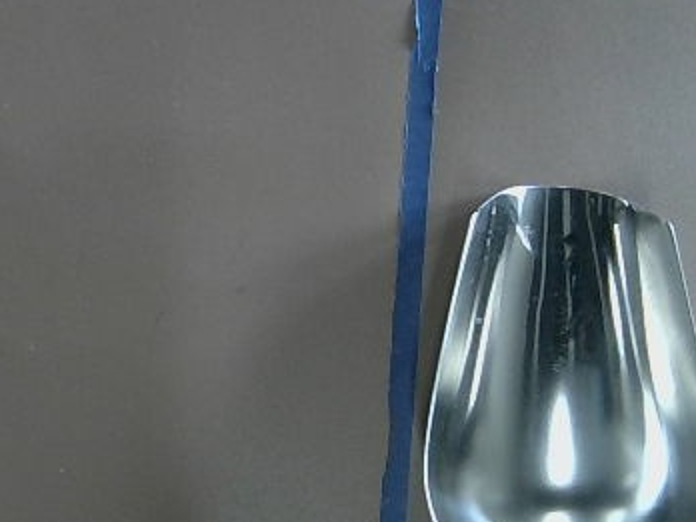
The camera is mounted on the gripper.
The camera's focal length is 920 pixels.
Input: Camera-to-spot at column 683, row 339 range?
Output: Around 328 mm
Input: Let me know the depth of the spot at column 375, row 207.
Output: Around 343 mm
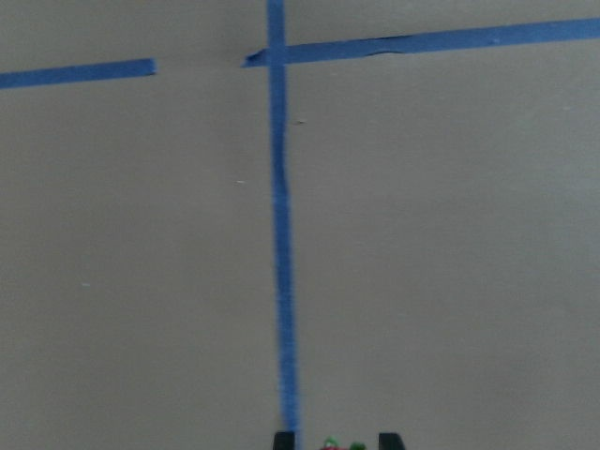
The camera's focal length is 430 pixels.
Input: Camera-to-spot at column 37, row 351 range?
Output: Around 259 mm
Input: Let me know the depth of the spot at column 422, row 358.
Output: Around 219 mm
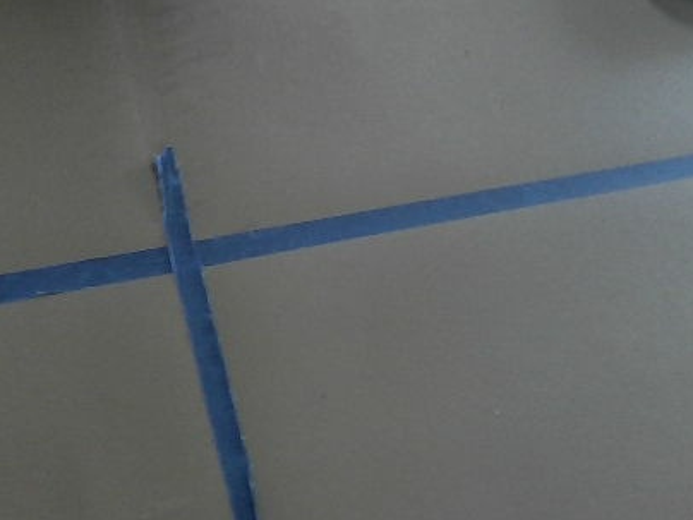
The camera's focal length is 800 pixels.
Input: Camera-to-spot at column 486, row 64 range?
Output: Around 340 mm
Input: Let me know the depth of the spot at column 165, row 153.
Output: Around 291 mm
